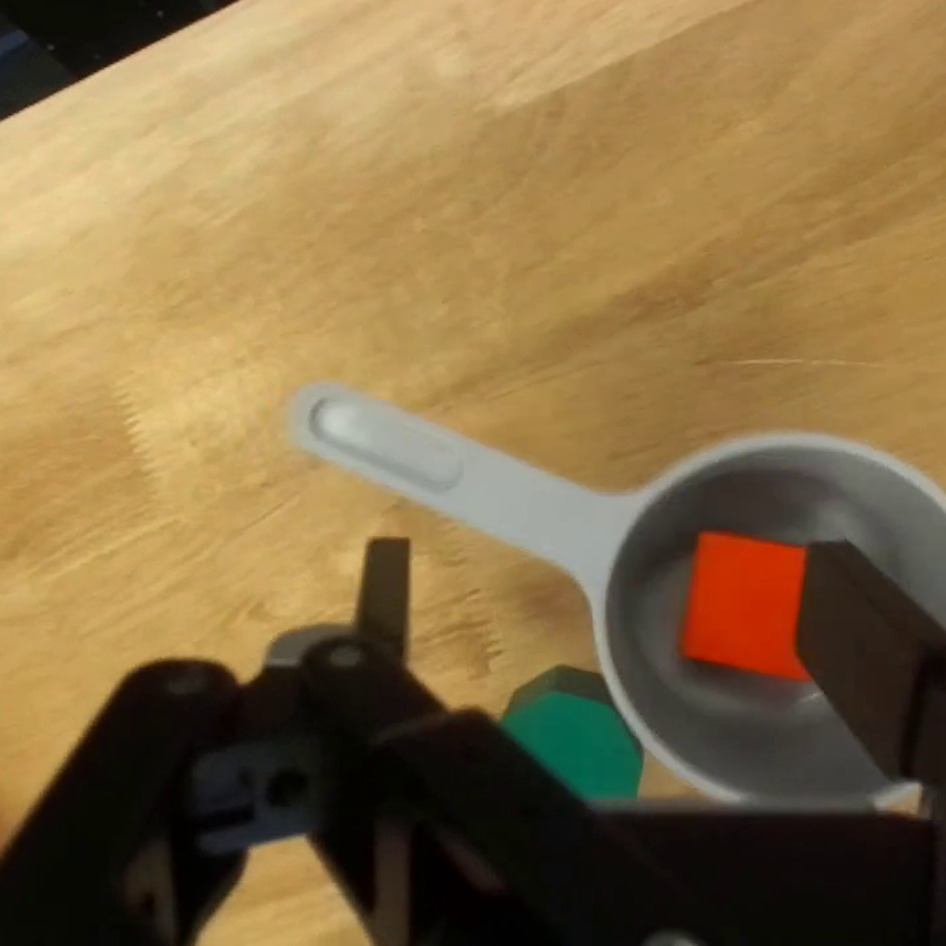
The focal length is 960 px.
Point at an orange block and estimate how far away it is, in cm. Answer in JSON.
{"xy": [740, 606], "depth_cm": 23.9}
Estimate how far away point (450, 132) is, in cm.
29.0
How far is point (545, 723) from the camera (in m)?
0.241
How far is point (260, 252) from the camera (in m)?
0.300
